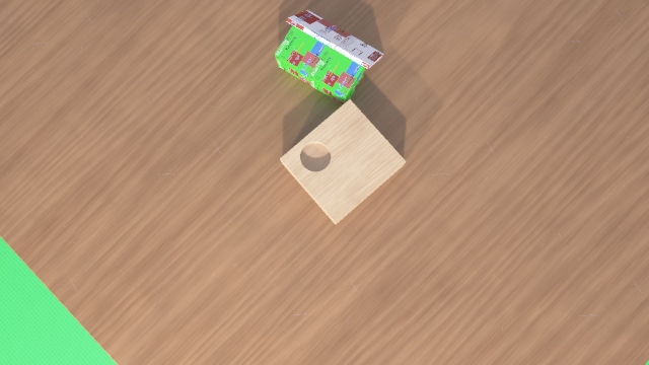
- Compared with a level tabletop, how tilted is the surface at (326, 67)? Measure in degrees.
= 0
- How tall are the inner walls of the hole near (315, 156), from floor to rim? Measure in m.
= 0.014
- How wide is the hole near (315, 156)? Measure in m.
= 0.040
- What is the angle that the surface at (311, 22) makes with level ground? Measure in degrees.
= 54
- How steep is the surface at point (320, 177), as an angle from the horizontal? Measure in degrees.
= 0
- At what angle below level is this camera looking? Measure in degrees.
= 82
